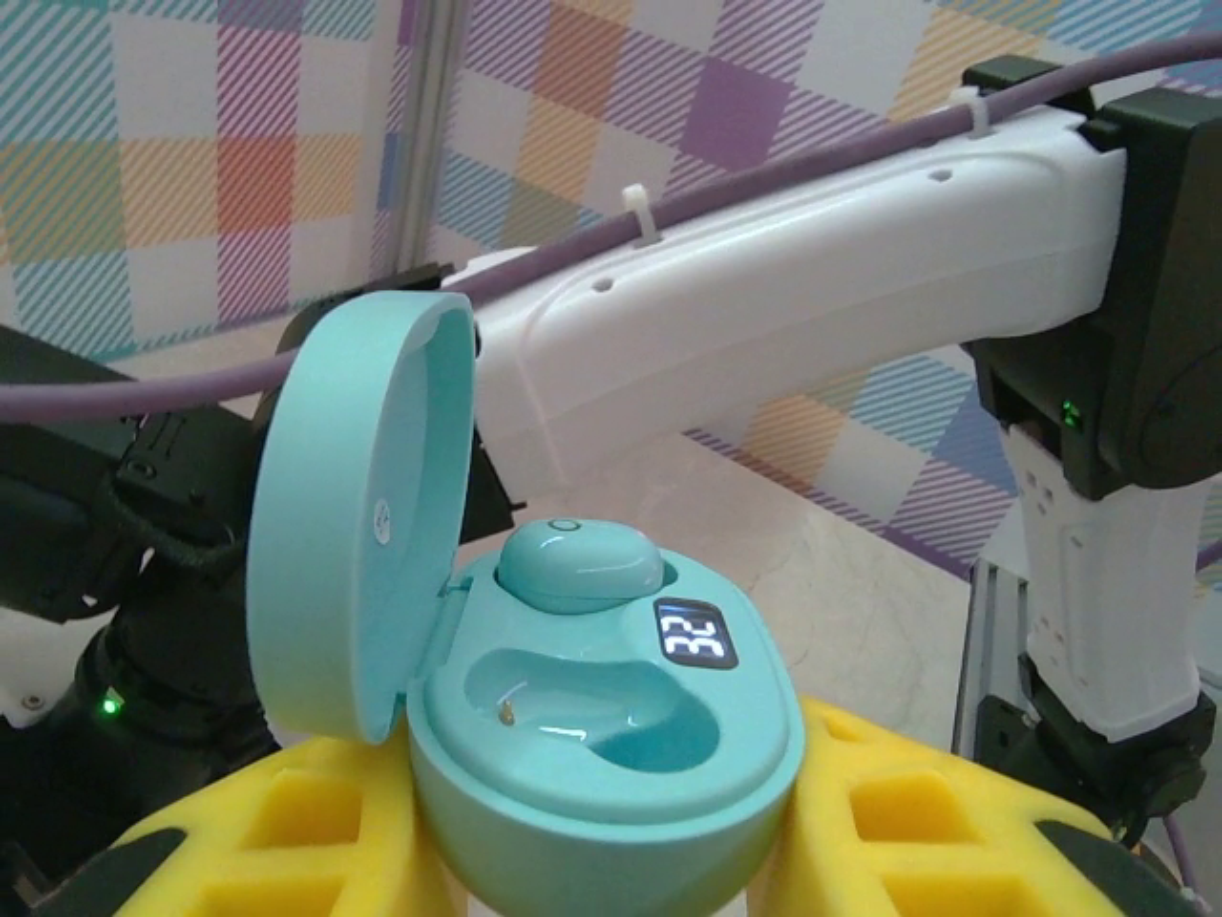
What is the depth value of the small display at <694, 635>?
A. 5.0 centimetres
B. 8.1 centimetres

B

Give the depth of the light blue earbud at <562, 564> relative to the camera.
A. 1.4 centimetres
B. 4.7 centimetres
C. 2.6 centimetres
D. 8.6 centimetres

D

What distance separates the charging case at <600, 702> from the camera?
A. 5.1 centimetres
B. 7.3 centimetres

B

